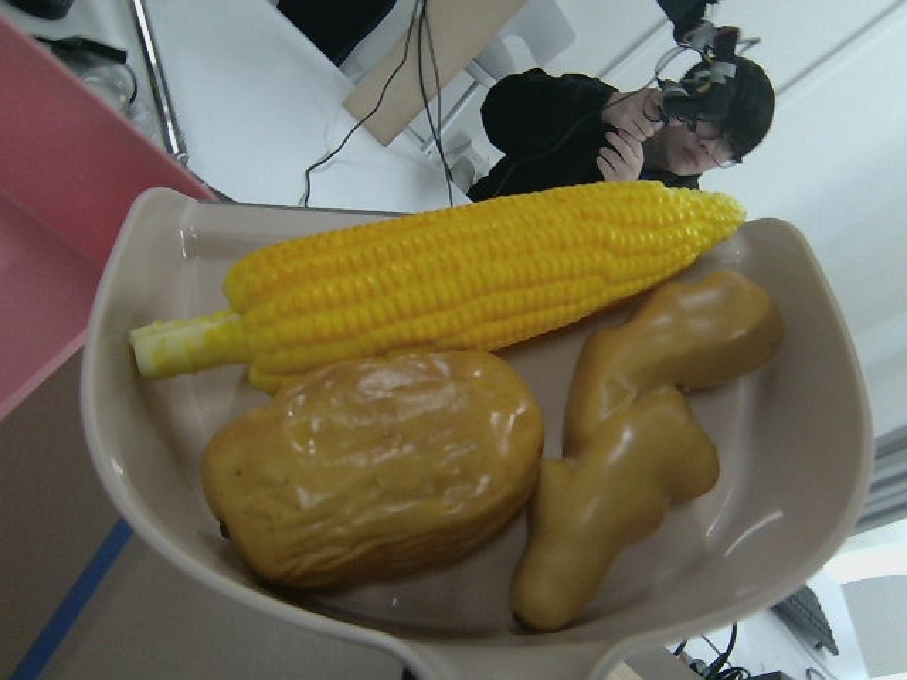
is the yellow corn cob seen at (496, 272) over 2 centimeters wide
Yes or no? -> yes
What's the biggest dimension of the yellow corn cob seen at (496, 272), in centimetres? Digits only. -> 18.5
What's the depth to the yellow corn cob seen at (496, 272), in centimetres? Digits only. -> 17.9
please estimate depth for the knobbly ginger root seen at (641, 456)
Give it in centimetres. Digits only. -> 17.6
